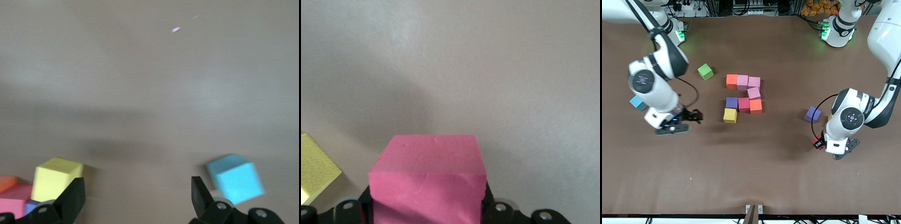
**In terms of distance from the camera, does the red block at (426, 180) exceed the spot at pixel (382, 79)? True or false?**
False.

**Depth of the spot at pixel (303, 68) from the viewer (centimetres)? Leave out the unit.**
25

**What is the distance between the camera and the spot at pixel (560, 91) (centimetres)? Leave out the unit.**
25

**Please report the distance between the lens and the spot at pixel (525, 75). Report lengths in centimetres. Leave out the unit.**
25

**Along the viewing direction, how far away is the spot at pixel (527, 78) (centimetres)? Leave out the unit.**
25

